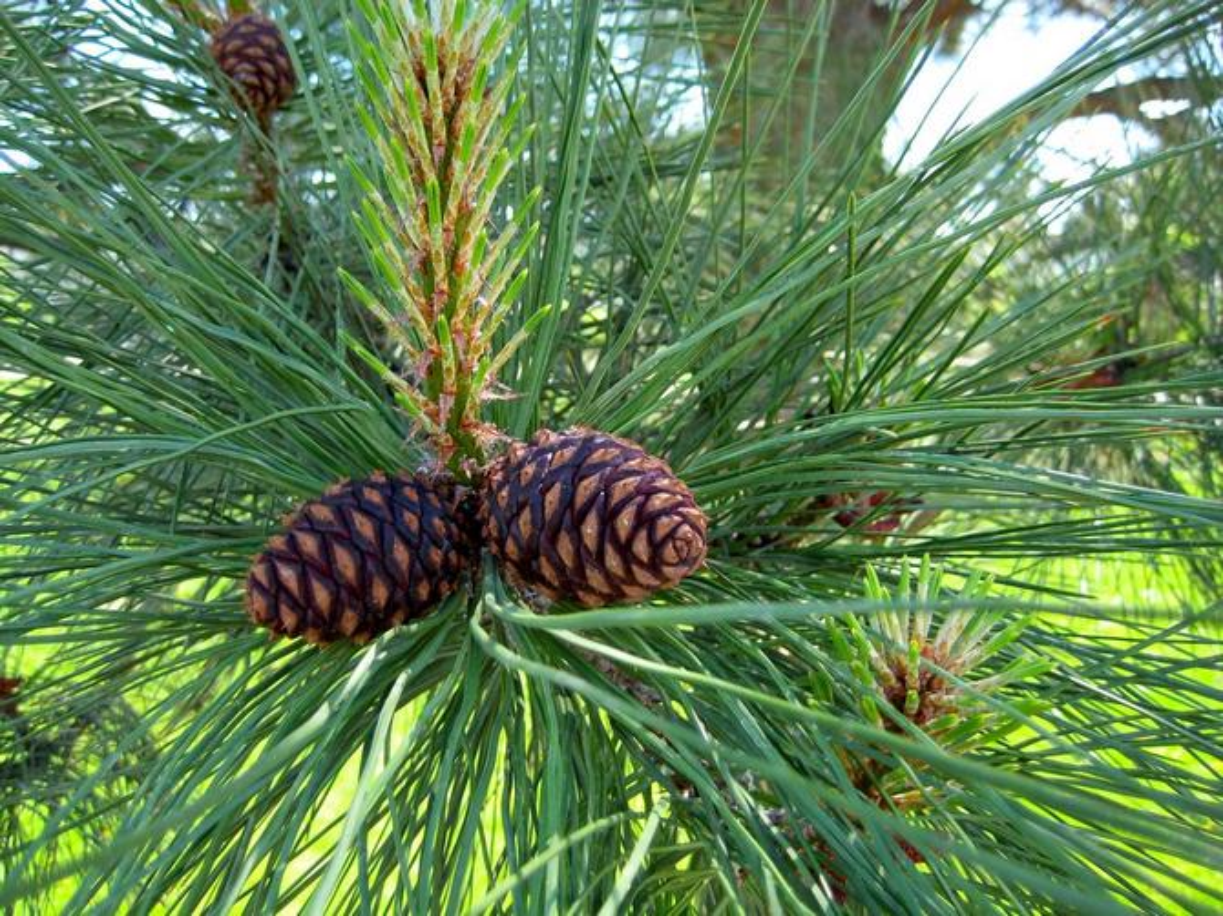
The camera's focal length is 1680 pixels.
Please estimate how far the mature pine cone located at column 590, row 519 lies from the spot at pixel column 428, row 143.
4.7 inches
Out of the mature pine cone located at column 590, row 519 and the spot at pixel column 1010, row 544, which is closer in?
The mature pine cone located at column 590, row 519
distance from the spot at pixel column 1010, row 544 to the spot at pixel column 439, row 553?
7.9 inches
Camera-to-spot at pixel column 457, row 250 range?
19.2 inches
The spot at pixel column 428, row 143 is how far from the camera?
18.7 inches
